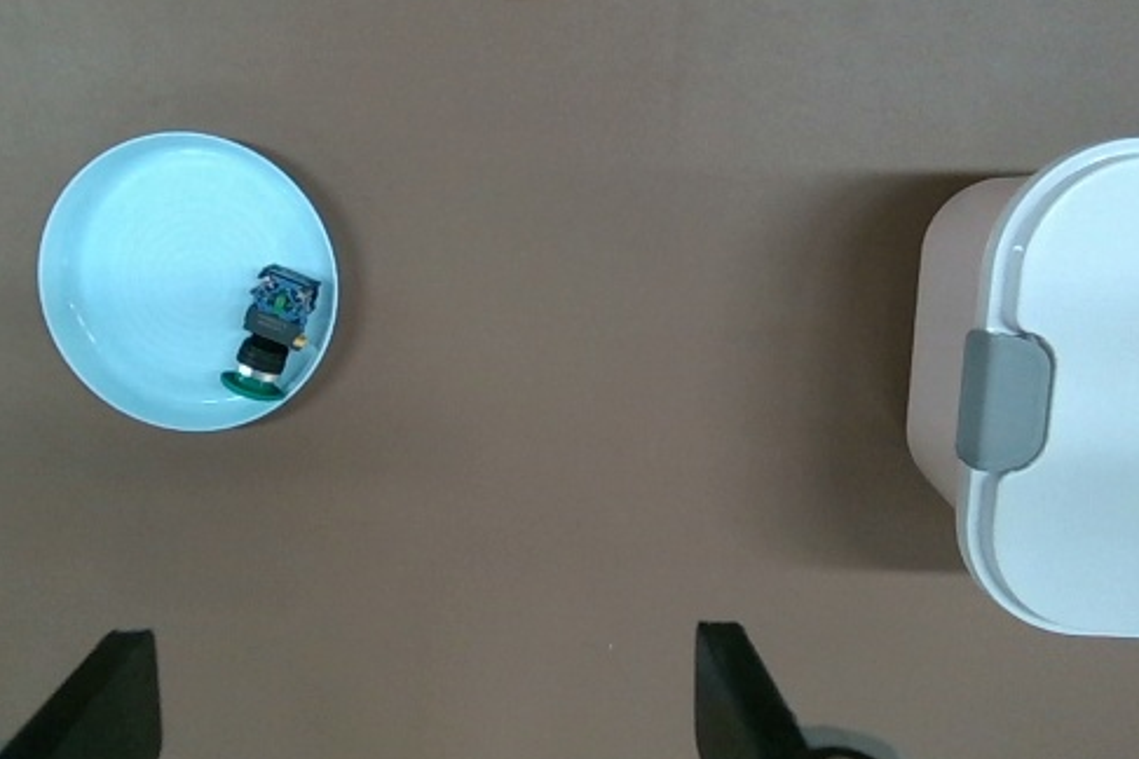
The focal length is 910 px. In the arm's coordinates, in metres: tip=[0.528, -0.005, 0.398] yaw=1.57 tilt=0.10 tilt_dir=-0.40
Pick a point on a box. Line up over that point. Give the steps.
Box: at (1119, 408)
Spot straight below the gripper: (499, 279)
Offset right in the picture ≈ 0.284 m
Offset up in the picture ≈ -0.037 m
Picture right, in the arm's axes = (cos(yaw), sin(yaw)) = (cos(1.57), sin(1.57)) = (0.001, 1.000)
Picture up, in the arm's axes = (-sin(yaw), cos(yaw)) = (-1.000, 0.001)
Move = offset right * picture right + offset up * picture up = 0.284 * (0.001, 1.000) + (-0.037) * (-1.000, 0.001) = (0.037, 0.284) m
New position = tip + move = (0.528, -0.005) + (0.037, 0.284) = (0.565, 0.279) m
Distance to move = sqrt(0.037^2 + 0.284^2) = 0.286 m
Lined up already (within 0.02 m)? 0.286 >= 0.02, so no
